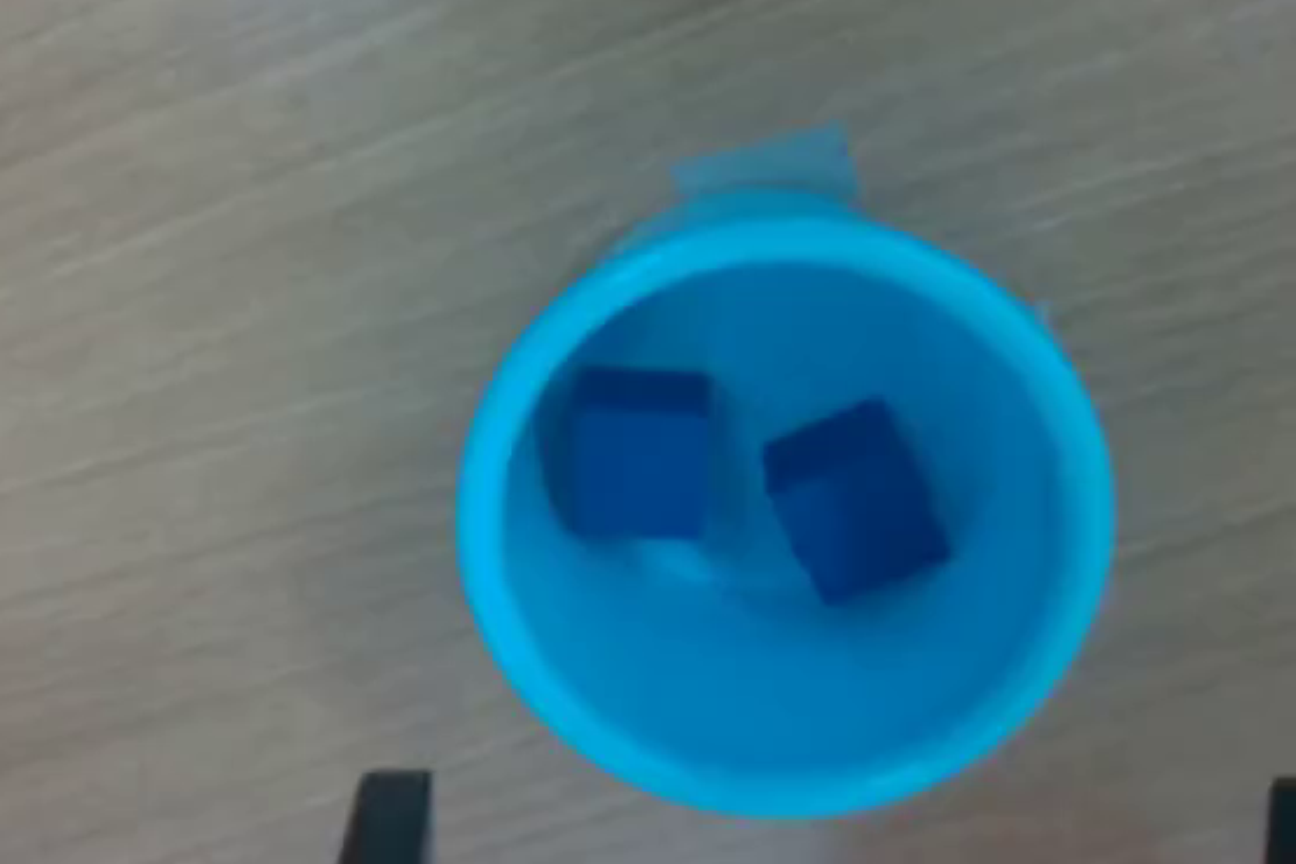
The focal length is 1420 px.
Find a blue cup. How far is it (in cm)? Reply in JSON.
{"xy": [692, 666], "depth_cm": 26.9}
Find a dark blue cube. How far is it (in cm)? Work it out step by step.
Position in the image: (846, 486)
Opposite edges: (819, 423), (888, 584)
Apparent size = sqrt((888 - 819)^2 + (584 - 423)^2) = 175 px
Actual size: about 3.3 cm
Depth = focal length * actual size / apparent size = 1420 * 3.3 / 175 = 26.8 cm
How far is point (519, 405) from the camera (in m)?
0.22
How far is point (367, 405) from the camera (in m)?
0.30
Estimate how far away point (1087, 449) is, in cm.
21.1
